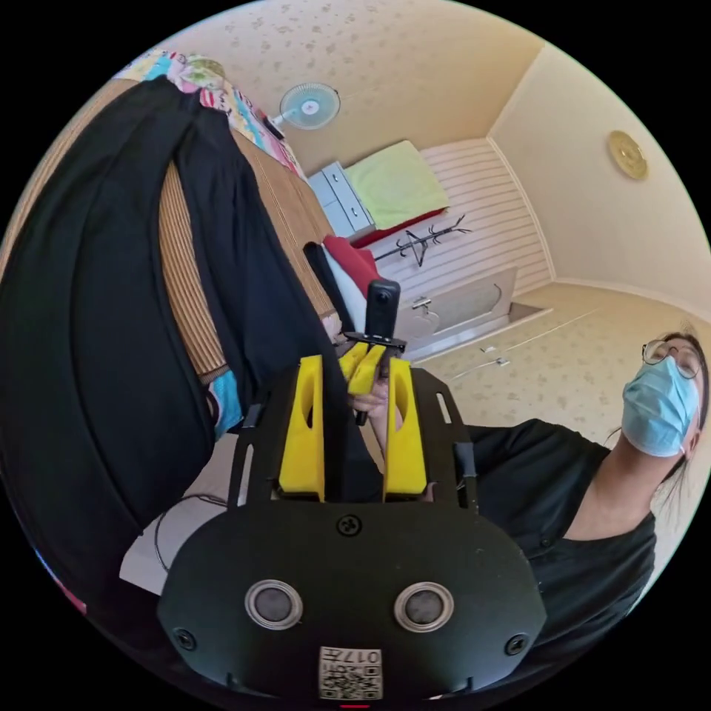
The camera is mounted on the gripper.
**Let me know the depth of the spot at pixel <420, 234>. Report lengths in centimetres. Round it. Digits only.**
200

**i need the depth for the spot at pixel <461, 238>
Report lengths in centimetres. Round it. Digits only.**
200

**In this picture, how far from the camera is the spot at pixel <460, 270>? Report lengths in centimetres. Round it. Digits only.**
216

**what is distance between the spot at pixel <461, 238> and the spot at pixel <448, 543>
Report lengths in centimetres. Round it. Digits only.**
272

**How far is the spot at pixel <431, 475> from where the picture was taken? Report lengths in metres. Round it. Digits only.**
0.06

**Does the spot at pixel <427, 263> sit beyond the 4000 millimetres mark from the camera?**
No

